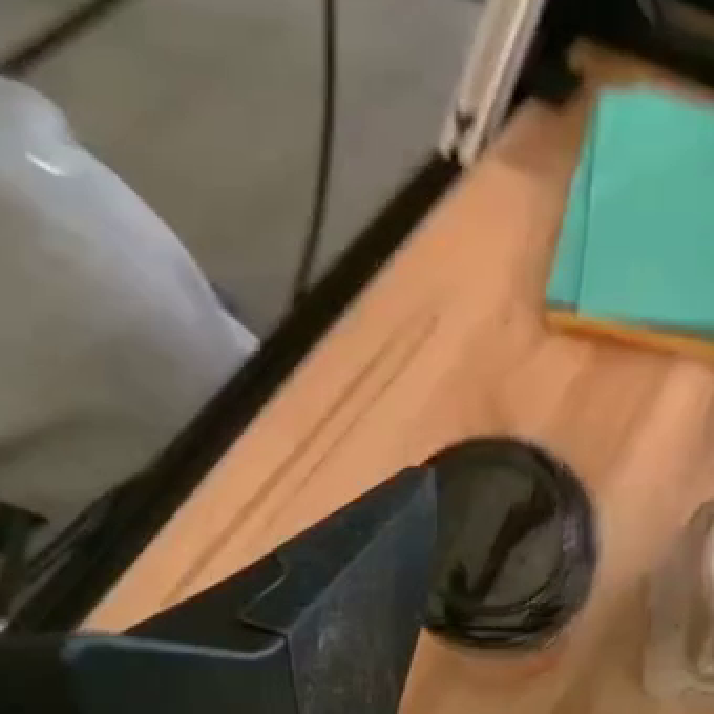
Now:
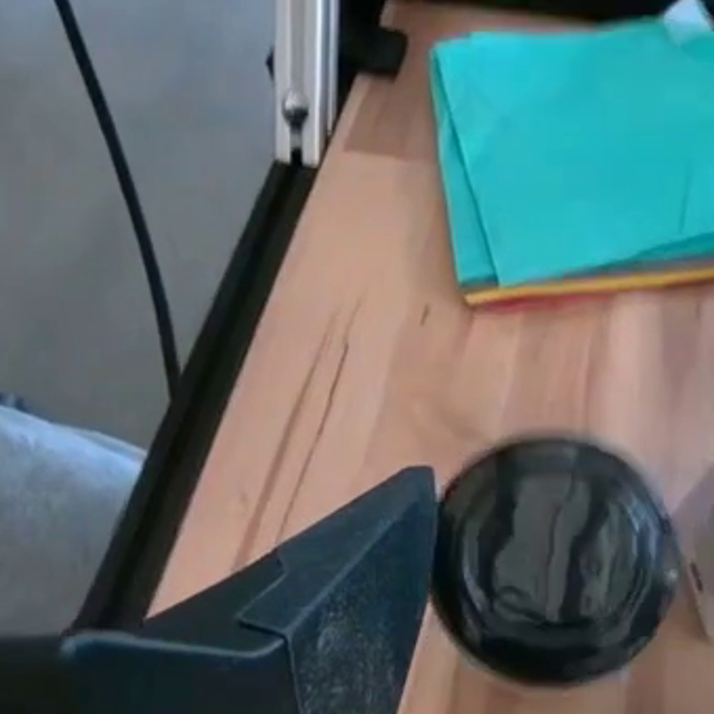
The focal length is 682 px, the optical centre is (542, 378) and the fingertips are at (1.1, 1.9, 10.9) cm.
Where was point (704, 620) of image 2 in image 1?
[644, 664]
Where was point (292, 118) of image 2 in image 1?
[460, 121]
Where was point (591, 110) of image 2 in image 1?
out of view
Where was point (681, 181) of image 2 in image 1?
out of view
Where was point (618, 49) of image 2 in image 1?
out of view
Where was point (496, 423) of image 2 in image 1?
[533, 431]
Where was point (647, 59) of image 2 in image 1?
out of view
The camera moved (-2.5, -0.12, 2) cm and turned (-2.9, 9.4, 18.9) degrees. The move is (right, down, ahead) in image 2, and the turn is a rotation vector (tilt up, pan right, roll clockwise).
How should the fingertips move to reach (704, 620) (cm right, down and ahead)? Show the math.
Match in image 1: (644, 664)
Lens distortion: small
Without the rotation = (644, 664) rotated by (2.9, -9.4, -18.9) degrees = (610, 591)
Disparity in x = 610 - 704 = -94 px
Pixels from centre = 610 - 542 = 68 px
Depth = (focal length * move right - pixels from centre * move ahead) / disparity = (682 * (-2.5) - 68 * 2) / (-94) = (-1705 - 136) / (-94) = -1841 / (-94) = 19.6 cm
Right of the camera = (x - centre x) * depth / focal length = (704 - 542) * 19.6 / 682 = 4.7 cm
Down from the camera = (y - centre y) * depth / focal length = (620 - 378) * 19.6 / 682 = 7.0 cm
Offset = (right, down, depth) - fingertips = (4.7, 7.0, 19.6) - (1.1, 1.9, 10.9) = (3.6, 5.1, 8.7) cm
Is that point where the fingertips would close? no
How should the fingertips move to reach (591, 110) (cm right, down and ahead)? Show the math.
Match in image 1: out of view, so can't triangulate
Depth ≈ 28.0 cm
Right of the camera = (x - centre x) * depth / focal length = (591 - 542) * 28.0 / 682 = 2.0 cm
Down from the camera = (y - centre y) * depth / focal length = (110 - 378) * 28.0 / 682 = -11.0 cm
Offset = (right, down, depth) - fingertips = (2.0, -11.0, 28.0) - (1.1, 1.9, 10.9) = (0.9, -12.9, 17.1) cm
Is that point where the fingertips would close? no
